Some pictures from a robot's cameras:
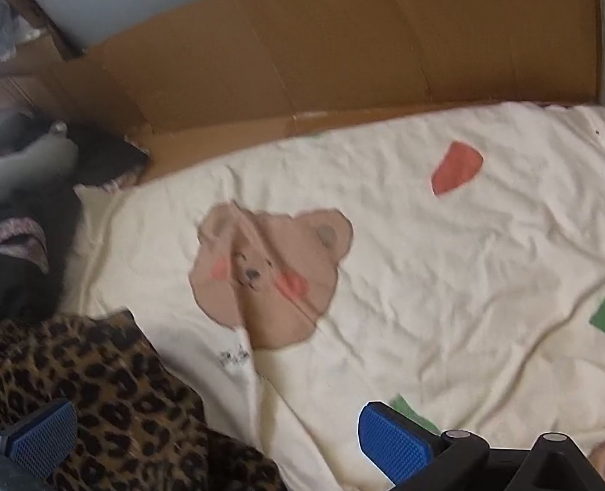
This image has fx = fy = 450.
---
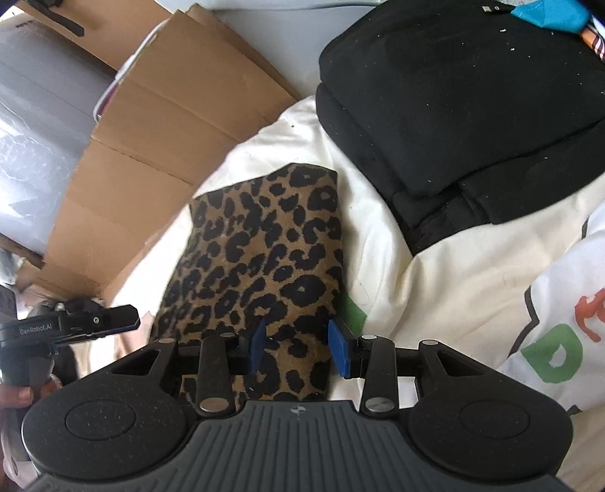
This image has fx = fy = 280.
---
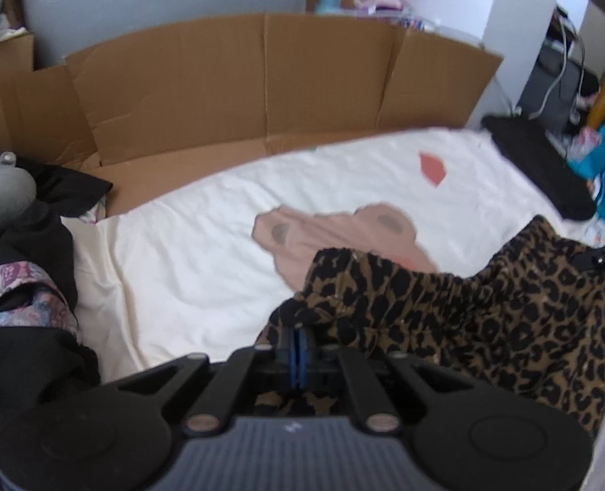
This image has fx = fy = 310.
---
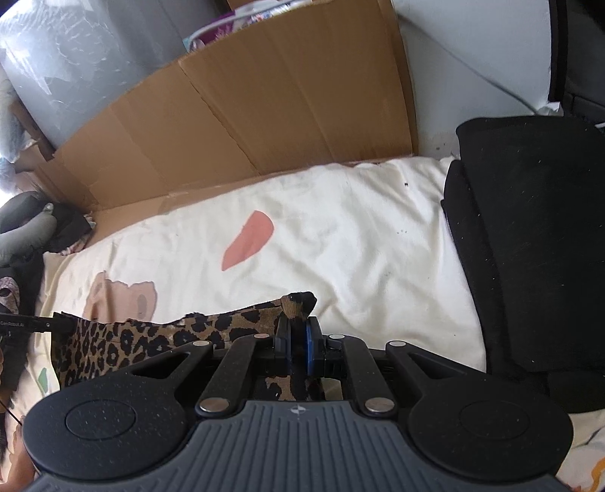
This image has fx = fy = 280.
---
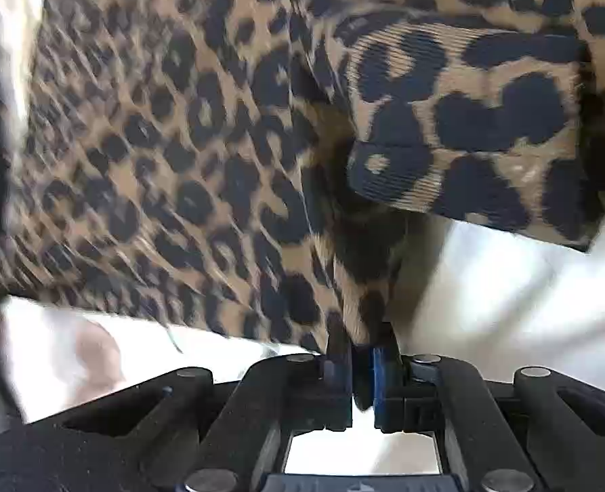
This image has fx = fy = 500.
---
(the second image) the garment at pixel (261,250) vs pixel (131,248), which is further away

pixel (131,248)

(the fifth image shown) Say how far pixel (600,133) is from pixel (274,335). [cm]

15.3 cm

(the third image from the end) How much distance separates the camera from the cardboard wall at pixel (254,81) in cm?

44.8 cm

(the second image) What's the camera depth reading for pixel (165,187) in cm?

44.3 cm

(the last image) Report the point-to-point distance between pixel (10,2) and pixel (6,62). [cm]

7.7 cm

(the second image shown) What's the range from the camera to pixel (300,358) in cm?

15.8 cm

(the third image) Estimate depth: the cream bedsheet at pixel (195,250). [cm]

31.7 cm

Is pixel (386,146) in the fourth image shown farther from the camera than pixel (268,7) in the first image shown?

no

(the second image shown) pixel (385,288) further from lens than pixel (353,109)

no

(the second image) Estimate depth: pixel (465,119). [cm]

13.9 cm

